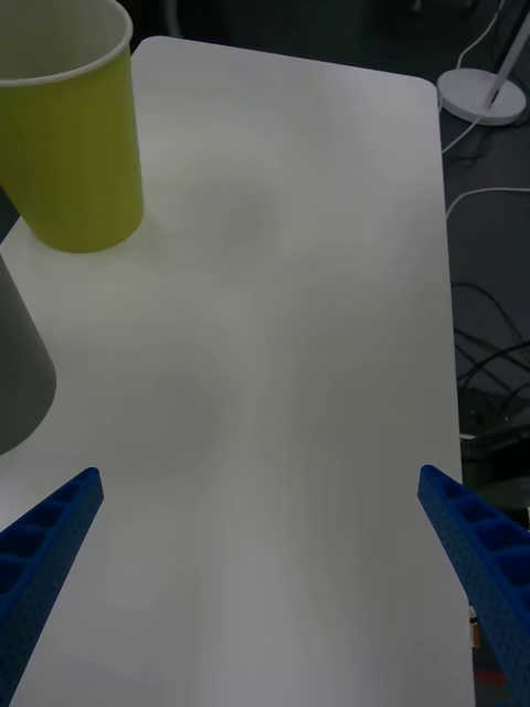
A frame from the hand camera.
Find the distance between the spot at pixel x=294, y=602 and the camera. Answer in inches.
Around 14.7 inches
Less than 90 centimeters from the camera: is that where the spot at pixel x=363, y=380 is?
Yes
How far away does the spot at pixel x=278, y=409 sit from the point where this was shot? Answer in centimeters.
Around 46.0 centimeters
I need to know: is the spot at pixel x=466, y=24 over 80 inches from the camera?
Yes
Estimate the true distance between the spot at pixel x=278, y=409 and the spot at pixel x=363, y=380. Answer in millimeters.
Around 100 millimeters
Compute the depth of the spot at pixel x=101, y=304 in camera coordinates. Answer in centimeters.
Around 52.7 centimeters
